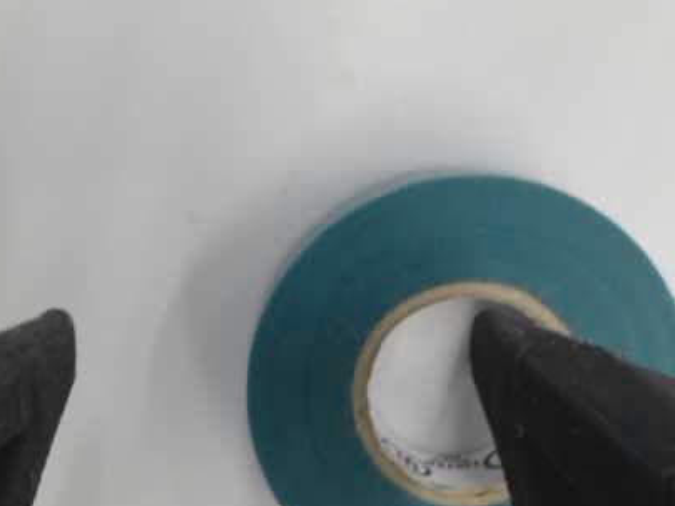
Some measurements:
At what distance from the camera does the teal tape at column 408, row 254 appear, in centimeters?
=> approx. 16.8 cm
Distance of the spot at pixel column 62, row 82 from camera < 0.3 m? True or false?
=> true
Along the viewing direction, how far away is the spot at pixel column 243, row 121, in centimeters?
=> approx. 18.8 cm
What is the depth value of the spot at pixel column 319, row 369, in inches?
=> approx. 6.7 in
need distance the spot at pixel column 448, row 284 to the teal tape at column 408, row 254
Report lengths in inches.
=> approx. 0.3 in
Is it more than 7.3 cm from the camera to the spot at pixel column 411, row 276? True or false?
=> true
